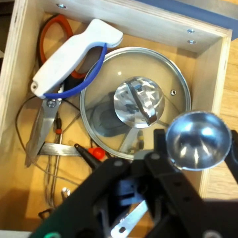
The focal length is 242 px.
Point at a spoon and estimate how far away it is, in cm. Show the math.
Location: (198, 138)
Endpoints: (198, 111), (198, 170)
Span in pixels = 170 - 111 = 59 px
Real span ~ 3.8 cm
Distance = focal length * real span / span in pixels = 242 * 3.8 / 59 = 15.6 cm
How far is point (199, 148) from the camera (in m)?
0.156
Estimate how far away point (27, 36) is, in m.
0.294
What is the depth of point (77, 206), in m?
0.090
